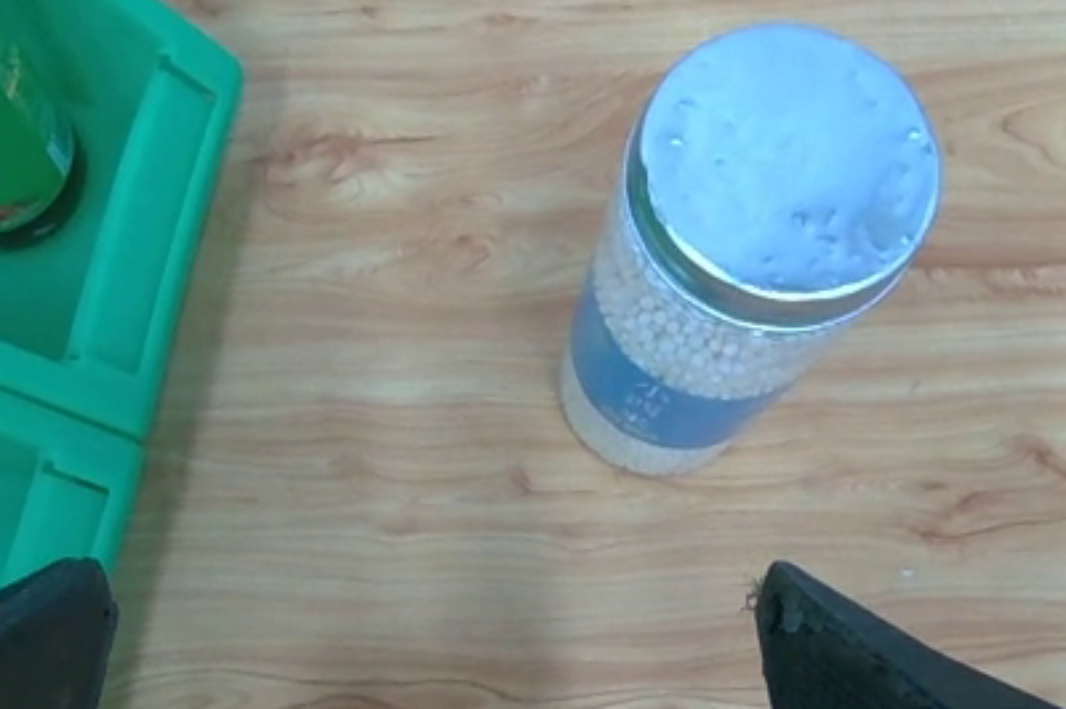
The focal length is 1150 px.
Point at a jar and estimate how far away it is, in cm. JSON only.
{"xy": [779, 185], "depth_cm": 21.0}
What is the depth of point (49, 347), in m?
0.354
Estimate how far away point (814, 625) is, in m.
0.123
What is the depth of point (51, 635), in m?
0.131
